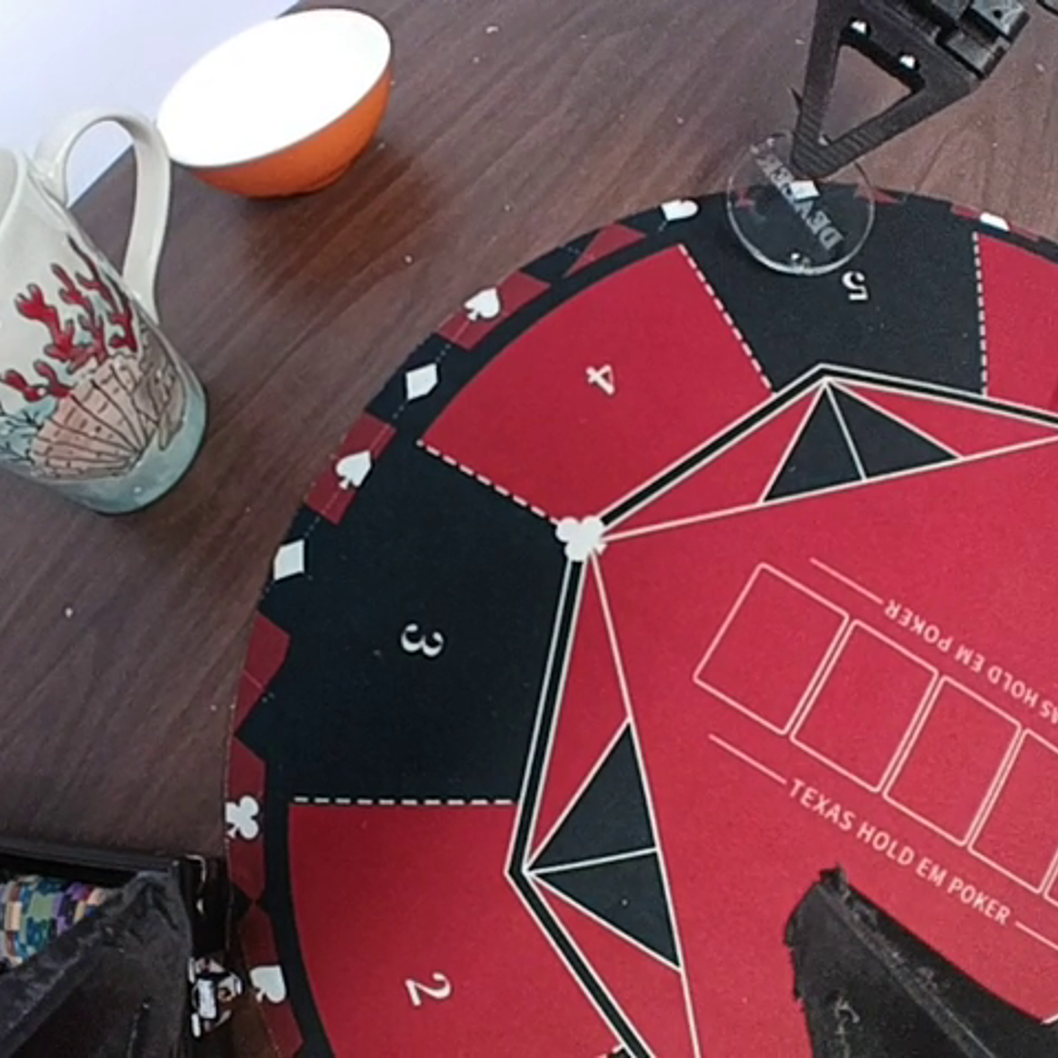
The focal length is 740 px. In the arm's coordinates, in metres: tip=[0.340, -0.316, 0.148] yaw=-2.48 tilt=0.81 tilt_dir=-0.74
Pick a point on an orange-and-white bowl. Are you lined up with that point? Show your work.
Orange-and-white bowl: pixel (278, 100)
Spot straight below the gripper: (567, 867)
Offset right in the image ≈ -0.126 m
Offset up in the image ≈ 0.346 m
Image right, in the arm's axes = (cos(yaw), sin(yaw)) = (cos(-2.48), sin(-2.48)) = (-0.789, -0.614)
Image up, in the arm's axes = (-sin(yaw), cos(yaw)) = (0.614, -0.789)
Move = offset right × image right + offset up × image up = -0.126 × (-0.789, -0.614) + 0.346 × (0.614, -0.789) = (0.312, -0.196) m
Target = tip + move = (0.340, -0.316) + (0.312, -0.196) = (0.652, -0.512) m
Length of the move = √(0.312² + (-0.196)²) = 0.368 m
Lined up (within 0.02 m)? 0.368 ≥ 0.02, so no
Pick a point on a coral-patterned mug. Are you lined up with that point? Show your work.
Coral-patterned mug: pixel (9, 331)
Spot straight below the gripper: (567, 867)
Offset right in the image ≈ -0.142 m
Offset up in the image ≈ 0.137 m
Image right, in the arm's axes = (cos(yaw), sin(yaw)) = (cos(-2.48), sin(-2.48)) = (-0.789, -0.614)
Image up, in the arm's axes = (-sin(yaw), cos(yaw)) = (0.614, -0.789)
Move = offset right × image right + offset up × image up = -0.142 × (-0.789, -0.614) + 0.137 × (0.614, -0.789) = (0.196, -0.021) m
Target = tip + move = (0.340, -0.316) + (0.196, -0.021) = (0.536, -0.337) m
Length of the move = √(0.196² + (-0.021)²) = 0.197 m
Lined up (within 0.02 m)? 0.197 ≥ 0.02, so no
